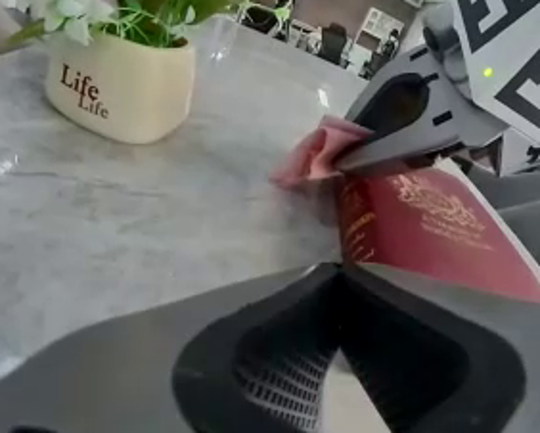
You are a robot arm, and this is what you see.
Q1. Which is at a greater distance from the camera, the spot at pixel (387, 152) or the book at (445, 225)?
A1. The book at (445, 225)

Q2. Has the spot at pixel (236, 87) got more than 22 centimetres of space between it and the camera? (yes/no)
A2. Yes

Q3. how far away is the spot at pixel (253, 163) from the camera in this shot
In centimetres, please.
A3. 26.9 centimetres

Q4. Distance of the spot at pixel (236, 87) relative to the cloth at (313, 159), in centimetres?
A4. 24.4 centimetres

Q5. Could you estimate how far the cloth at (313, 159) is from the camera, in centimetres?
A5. 21.4 centimetres

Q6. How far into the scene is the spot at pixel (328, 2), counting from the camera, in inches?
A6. 154.0 inches

